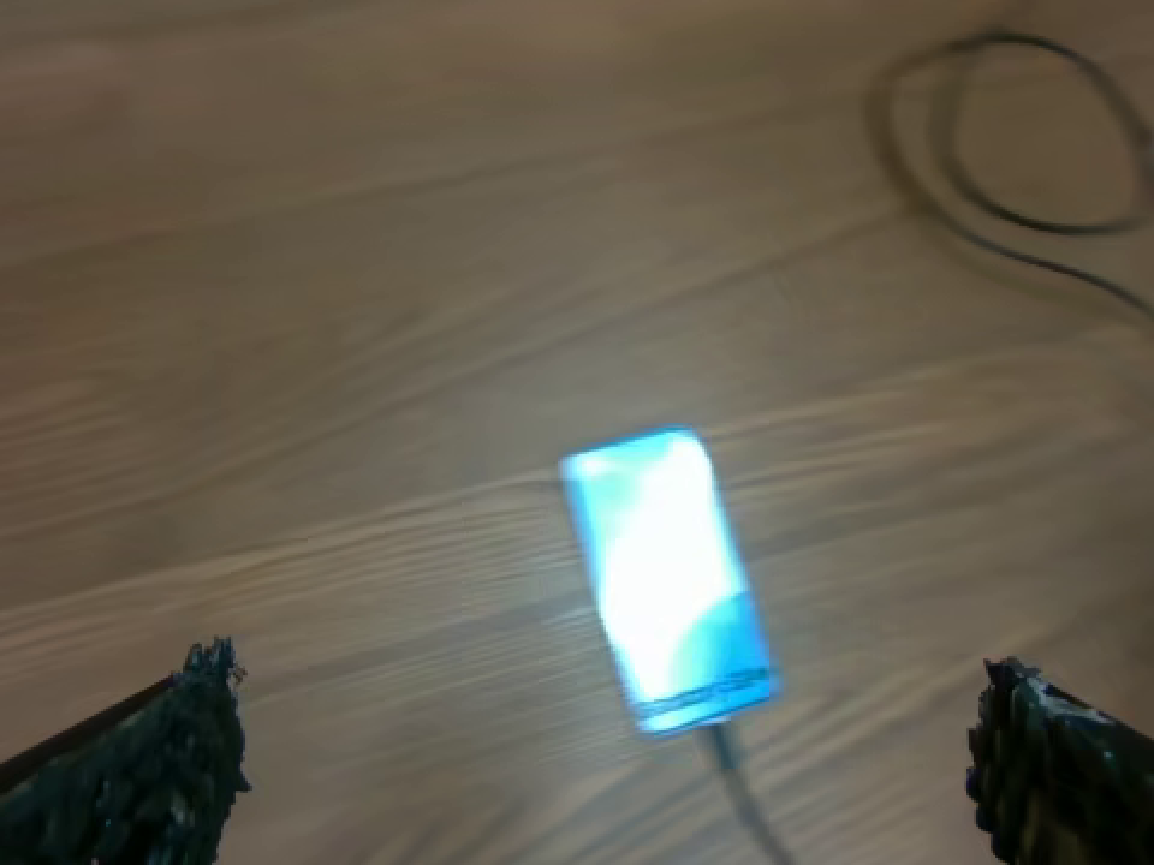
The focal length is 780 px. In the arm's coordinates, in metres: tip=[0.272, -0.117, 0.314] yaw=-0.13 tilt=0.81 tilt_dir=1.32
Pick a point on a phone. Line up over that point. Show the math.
Phone: at (645, 500)
Going straight down, the gripper lands at: (532, 716)
Offset right in the picture ≈ 0.059 m
Offset up in the picture ≈ 0.115 m
Picture right, in the arm's axes = (cos(yaw), sin(yaw)) = (cos(-0.13), sin(-0.13)) = (0.992, -0.130)
Picture up, in the arm's axes = (-sin(yaw), cos(yaw)) = (0.130, 0.992)
Move = offset right × picture right + offset up × picture up = 0.059 × (0.992, -0.130) + 0.115 × (0.130, 0.992) = (0.073, 0.106) m
Goal = tip + move = (0.272, -0.117) + (0.073, 0.106) = (0.345, -0.011) m
Length of the move = √(0.073² + 0.106²) = 0.129 m
Lined up before moving (within 0.02 m)? 0.129 ≥ 0.02, so no
